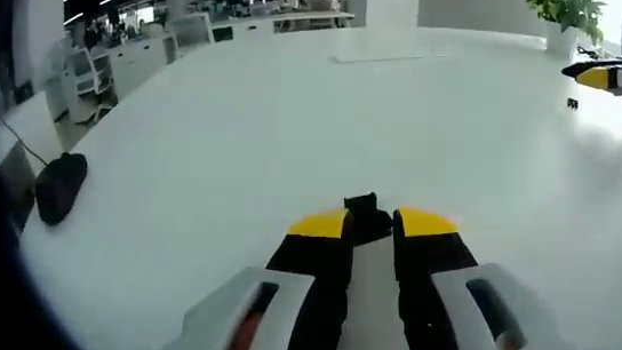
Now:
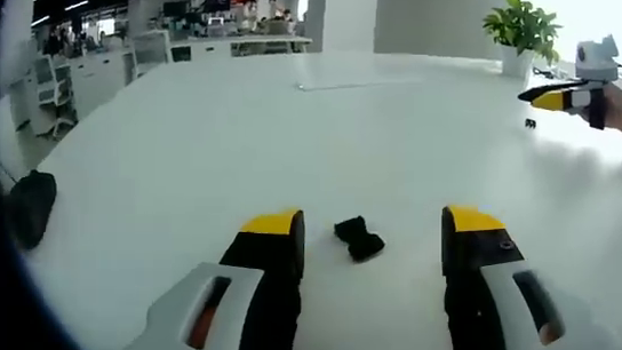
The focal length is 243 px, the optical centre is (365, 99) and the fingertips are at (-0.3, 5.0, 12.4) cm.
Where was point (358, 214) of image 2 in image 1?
[371, 191]
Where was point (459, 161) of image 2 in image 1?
[492, 142]
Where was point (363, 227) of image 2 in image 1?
[374, 203]
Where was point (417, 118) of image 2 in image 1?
[454, 93]
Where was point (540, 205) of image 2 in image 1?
[572, 197]
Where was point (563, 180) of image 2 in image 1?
[598, 171]
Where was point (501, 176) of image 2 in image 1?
[535, 162]
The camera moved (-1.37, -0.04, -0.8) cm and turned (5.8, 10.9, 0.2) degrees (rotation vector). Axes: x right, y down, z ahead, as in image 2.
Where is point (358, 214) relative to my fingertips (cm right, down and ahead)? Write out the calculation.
Same point in image 1: (371, 191)
Lens distortion: too large to triangulate
Estimated depth ~ 14.8 cm
Right of the camera ~ -0.5 cm
Down from the camera ~ 7.6 cm
Offset = (right, down, depth) - fingertips = (-0.5, 7.6, 14.8) - (-0.3, 5.0, 12.4) = (-0.2, 2.6, 2.4) cm
Between the fingers? no
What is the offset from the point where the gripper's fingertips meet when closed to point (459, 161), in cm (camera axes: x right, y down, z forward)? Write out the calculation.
Same point in image 1: (492, 142)
Lens distortion: too large to triangulate
Estimated depth ~ 22.2 cm
Right of the camera ~ 9.3 cm
Down from the camera ~ 6.2 cm
Offset = (right, down, depth) - fingertips = (9.3, 6.2, 22.2) - (-0.3, 5.0, 12.4) = (9.6, 1.2, 9.8) cm
Between the fingers? no
